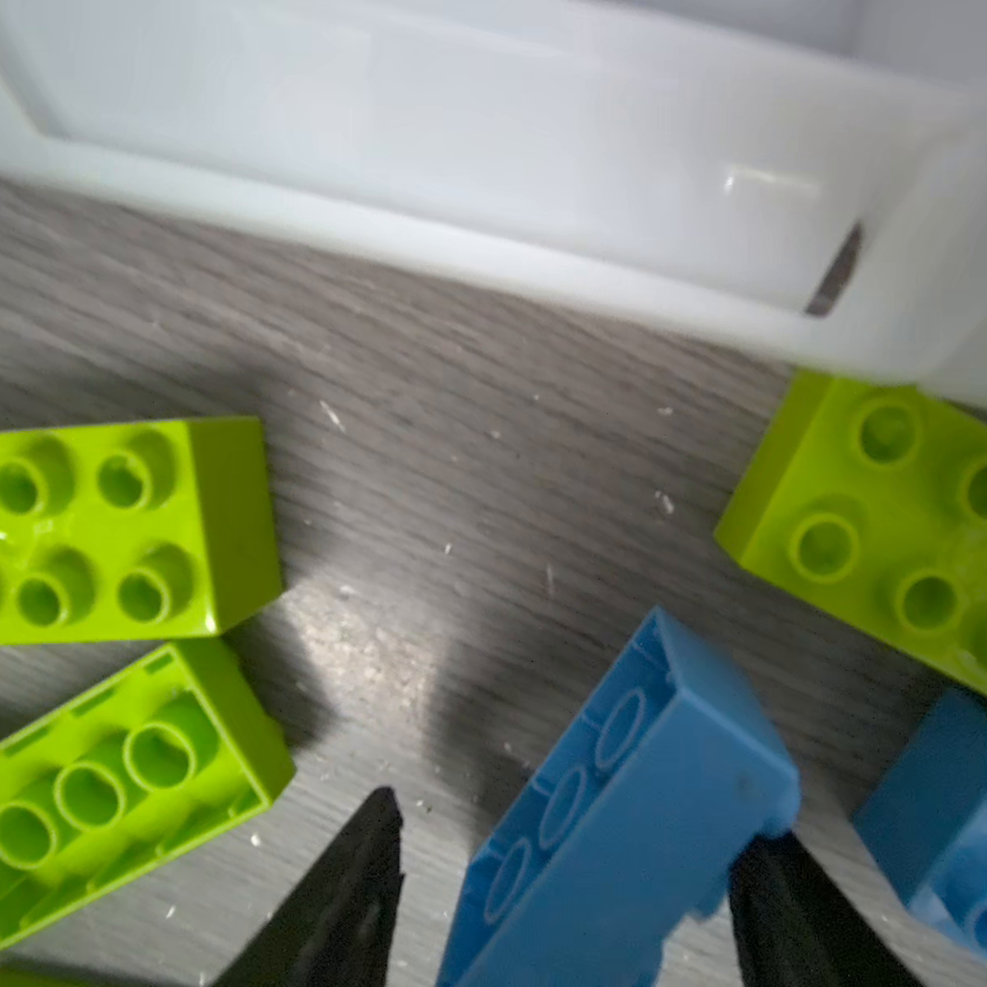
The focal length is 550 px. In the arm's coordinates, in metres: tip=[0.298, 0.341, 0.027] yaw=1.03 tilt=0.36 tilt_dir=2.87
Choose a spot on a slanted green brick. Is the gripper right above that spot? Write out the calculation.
Slanted green brick: pixel (159, 758)
Spot straight below the gripper: (561, 812)
Error right in the picture ≈ -0.073 m
Error up in the picture ≈ 0.005 m
Picture right, in the arm's axes = (cos(yaw), sin(yaw)) = (cos(1.03), sin(1.03)) = (0.515, 0.857)
Picture up, in the arm's axes = (-sin(yaw), cos(yaw)) = (-0.857, 0.515)
Move = error right * picture right + error up * picture up = -0.073 * (0.515, 0.857) + 0.005 * (-0.857, 0.515) = (-0.042, -0.060) m
Target = tip + move = (0.298, 0.341) + (-0.042, -0.060) = (0.256, 0.281) m
Distance to move = sqrt((-0.042)^2 + (-0.060)^2) = 0.073 m
Lined up (within 0.02 m)? 0.073 >= 0.02, so no
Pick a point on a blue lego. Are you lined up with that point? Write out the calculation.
Blue lego: pixel (669, 776)
Spot straight below the gripper: (561, 812)
Error right in the picture ≈ 0.016 m
Error up in the picture ≈ 0.019 m
Picture right, in the arm's axes = (cos(yaw), sin(yaw)) = (cos(1.03), sin(1.03)) = (0.515, 0.857)
Picture up, in the arm's axes = (-sin(yaw), cos(yaw)) = (-0.857, 0.515)
Move = error right * picture right + error up * picture up = 0.016 * (0.515, 0.857) + 0.019 * (-0.857, 0.515) = (-0.008, 0.023) m
Target = tip + move = (0.298, 0.341) + (-0.008, 0.023) = (0.290, 0.364) m
Distance to move = sqrt((-0.008)^2 + 0.023^2) = 0.024 m
Lined up (within 0.02 m)? 0.024 >= 0.02, so no
